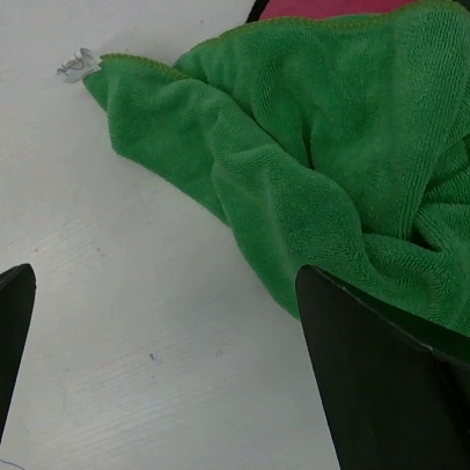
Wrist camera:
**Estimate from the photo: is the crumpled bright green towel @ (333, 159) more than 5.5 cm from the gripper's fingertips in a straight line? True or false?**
True.

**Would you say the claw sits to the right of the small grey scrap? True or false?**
True.

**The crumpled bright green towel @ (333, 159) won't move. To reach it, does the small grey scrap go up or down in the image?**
down

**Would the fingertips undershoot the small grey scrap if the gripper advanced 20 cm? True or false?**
False.

